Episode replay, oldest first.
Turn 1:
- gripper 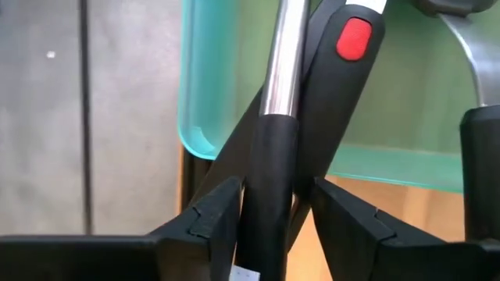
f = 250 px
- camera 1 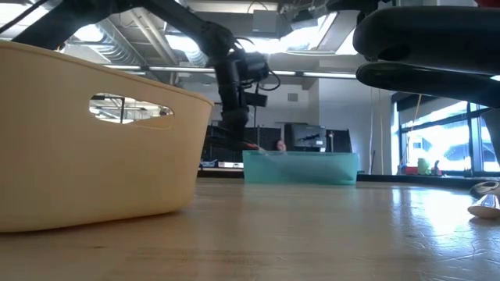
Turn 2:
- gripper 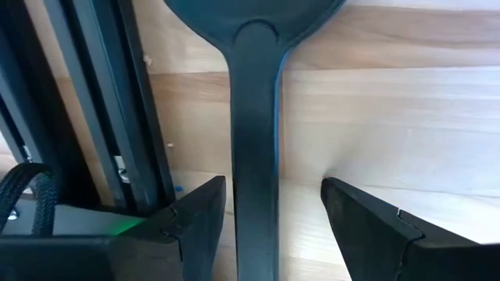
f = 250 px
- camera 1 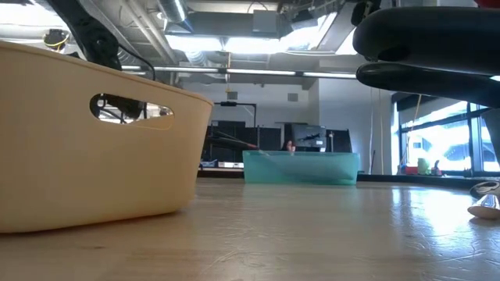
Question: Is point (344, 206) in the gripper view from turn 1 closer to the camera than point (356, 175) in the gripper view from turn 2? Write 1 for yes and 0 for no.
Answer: 1

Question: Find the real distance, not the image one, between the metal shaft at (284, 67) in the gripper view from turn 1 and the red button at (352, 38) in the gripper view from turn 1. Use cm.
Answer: 3.2 centimetres

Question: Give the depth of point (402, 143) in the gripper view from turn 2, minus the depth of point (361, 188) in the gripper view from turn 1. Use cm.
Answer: -8.7 centimetres

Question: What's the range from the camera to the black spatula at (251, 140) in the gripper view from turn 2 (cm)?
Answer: 8.4 centimetres

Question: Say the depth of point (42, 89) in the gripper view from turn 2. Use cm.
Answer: 11.2 centimetres

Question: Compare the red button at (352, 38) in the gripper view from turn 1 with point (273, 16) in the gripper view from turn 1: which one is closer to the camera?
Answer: the red button at (352, 38) in the gripper view from turn 1

